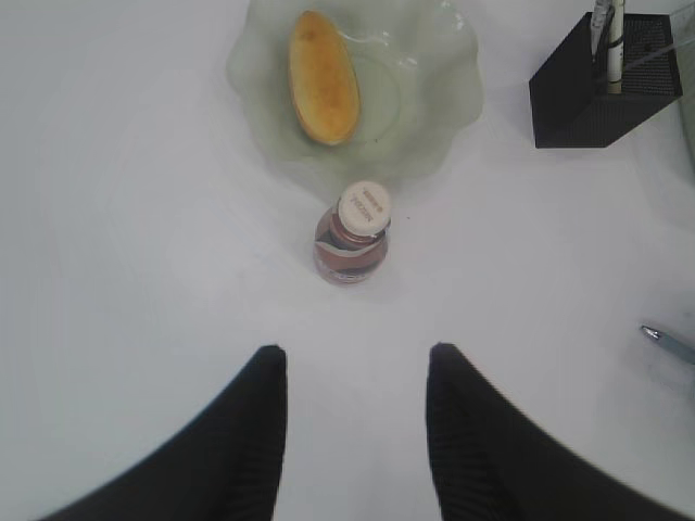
> You're trying to reach the bread at (323, 76). Move left or right?
Left.
> How far ahead of your fingertips is the coffee bottle at (353, 230), counting only the way the gripper faces?
0.202 m.
> Compute the x-y correction (tool frame, no approach) needed to point the gripper at the plate at (440, 98).
Right: 0.079 m, up: 0.020 m.
> left or right to line up w/ the pen holder at (592, 103)?
Right.
> Tell me how far into the scene the bread at (323, 76) sits, measured from the camera.
0.441 m.
